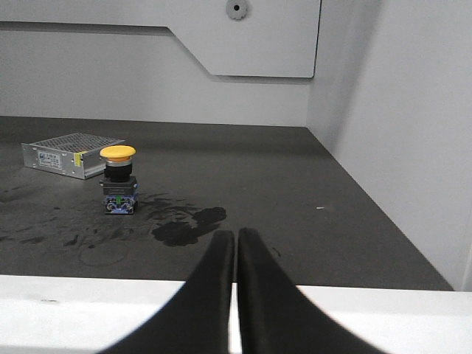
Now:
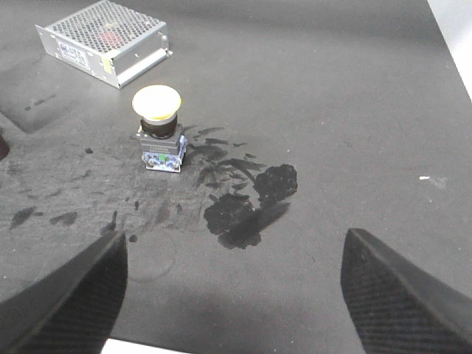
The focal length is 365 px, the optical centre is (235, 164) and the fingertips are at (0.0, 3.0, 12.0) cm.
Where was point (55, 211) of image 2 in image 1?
[25, 237]
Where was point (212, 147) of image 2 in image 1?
[159, 201]
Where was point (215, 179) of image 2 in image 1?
[161, 216]
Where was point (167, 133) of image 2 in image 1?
[124, 177]
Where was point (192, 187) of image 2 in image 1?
[142, 220]
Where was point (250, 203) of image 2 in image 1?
[189, 225]
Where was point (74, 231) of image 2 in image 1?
[40, 245]
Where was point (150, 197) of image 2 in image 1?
[106, 226]
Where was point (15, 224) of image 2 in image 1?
out of view
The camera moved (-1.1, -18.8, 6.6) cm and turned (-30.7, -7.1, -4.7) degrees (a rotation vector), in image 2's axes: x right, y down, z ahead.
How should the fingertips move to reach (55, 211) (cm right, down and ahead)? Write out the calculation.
Match in image 1: (25, 237)
Lens distortion: small
With the camera's turn undone = (25, 237) rotated by (30.7, 7.1, 4.7) degrees = (76, 21)
Shift in y = 21 − 211 = -190 px
Pixels from centre = 21 − 164 = -143 px
Depth = (focal length × move down − pixels from centre × move ahead) / shift = (365 × (-18.8) − (-143) × 6.6) / (-190) = (-6862 − (-943.8)) / (-190) = -5918.2 / (-190) = 31.1 cm
Right of the camera = (x − centre x) × depth / focal length = (55 − 235) × 31.1 / 365 = -15.3 cm
Down from the camera = (y − centre y) × depth / focal length = (211 − 164) × 31.1 / 365 = 4.0 cm
Offset = (right, down, depth) − fingertips = (-15.3, 4.0, 31.1) − (0.0, 3.0, 12.0) = (-15.3, 1.0, 19.1) cm
Between the fingers? no
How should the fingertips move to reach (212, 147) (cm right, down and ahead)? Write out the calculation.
Match in image 1: (159, 201)
Lens distortion: small
With the camera's turn undone = (159, 201) rotated by (30.7, 7.1, 4.7) degrees = (207, -10)
Shift in y = -10 − 147 = -157 px
Pixels from centre = -10 − 164 = -174 px
Depth = (focal length × move down − pixels from centre × move ahead) / shift = (365 × (-18.8) − (-174) × 6.6) / (-157) = (-6862 − (-1148.4)) / (-157) = -5713.6 / (-157) = 36.4 cm
Right of the camera = (x − centre x) × depth / focal length = (212 − 235) × 36.4 / 365 = -2.3 cm
Down from the camera = (y − centre y) × depth / focal length = (147 − 164) × 36.4 / 365 = -1.7 cm
Offset = (right, down, depth) − fingertips = (-2.3, -1.7, 36.4) − (0.0, 3.0, 12.0) = (-2.3, -4.7, 24.4) cm
Between the fingers? no
